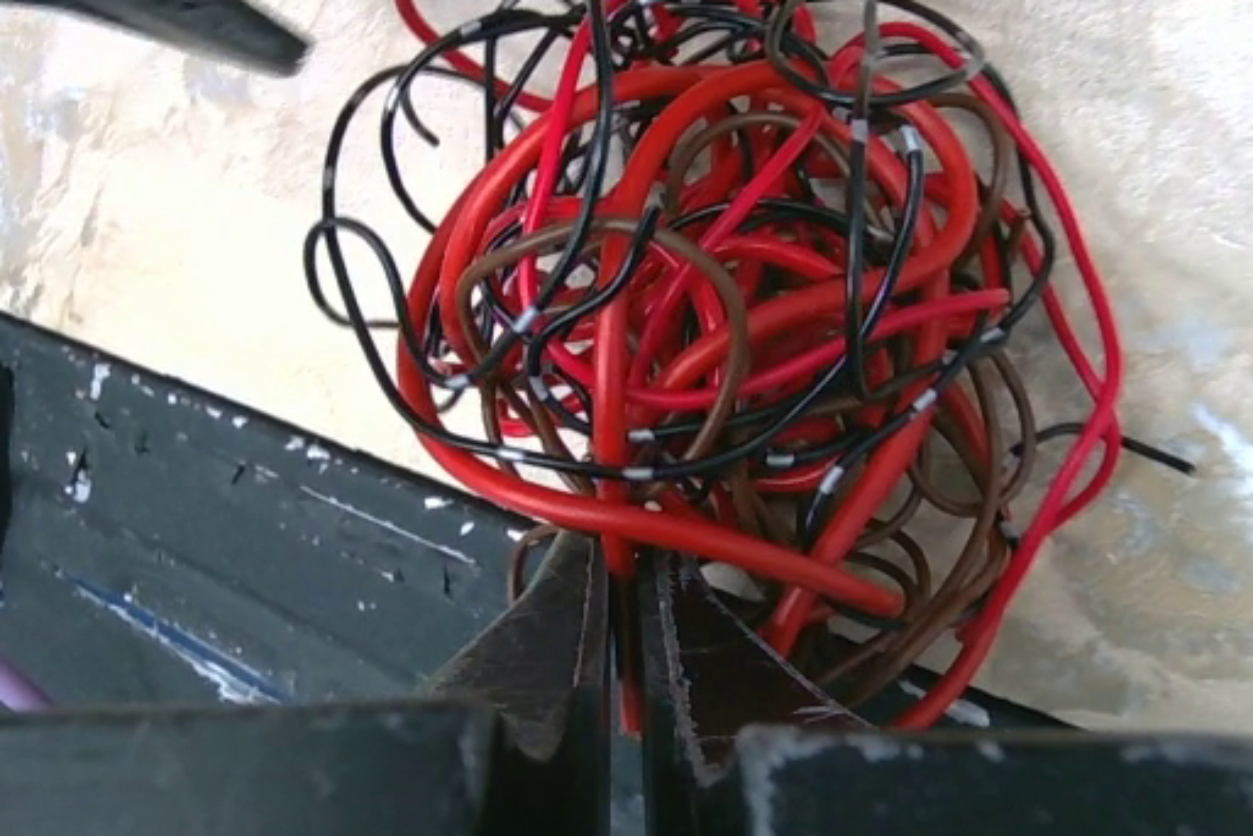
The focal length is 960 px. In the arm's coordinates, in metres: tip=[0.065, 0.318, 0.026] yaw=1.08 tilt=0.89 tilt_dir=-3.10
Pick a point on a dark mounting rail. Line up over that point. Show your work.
Dark mounting rail: at (208, 536)
Where the gripper would land: (681, 523)
Gap right in the image ≈ -0.124 m
Gap up in the image ≈ -0.018 m
Image right, in the arm's axes = (cos(yaw), sin(yaw)) = (cos(1.08), sin(1.08)) = (0.471, 0.882)
Image up, in the arm's axes = (-sin(yaw), cos(yaw)) = (-0.882, 0.471)
Move = gap right · image right + gap up · image up = -0.124 · (0.471, 0.882) + (-0.018) · (-0.882, 0.471) = (-0.043, -0.118) m
Target = tip + move = (0.065, 0.318) + (-0.043, -0.118) = (0.022, 0.200) m
Distance to move = √((-0.043)² + (-0.118)²) = 0.126 m
Lined up before the move (within 0.02 m)? 0.126 ≥ 0.02, so no
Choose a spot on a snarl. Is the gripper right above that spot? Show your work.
Snarl: at (719, 294)
Where the gripper would land: (681, 523)
Gap right in the image ≈ 0.029 m
Gap up in the image ≈ 0.038 m
Image right, in the arm's axes = (cos(yaw), sin(yaw)) = (cos(1.08), sin(1.08)) = (0.471, 0.882)
Image up, in the arm's axes = (-sin(yaw), cos(yaw)) = (-0.882, 0.471)
Move = gap right · image right + gap up · image up = 0.029 · (0.471, 0.882) + 0.038 · (-0.882, 0.471) = (-0.020, 0.043) m
Target = tip + move = (0.065, 0.318) + (-0.020, 0.043) = (0.045, 0.361) m
Distance to move = √((-0.020)² + 0.043²) = 0.047 m
Lined up (within 0.02 m)? 0.047 ≥ 0.02, so no
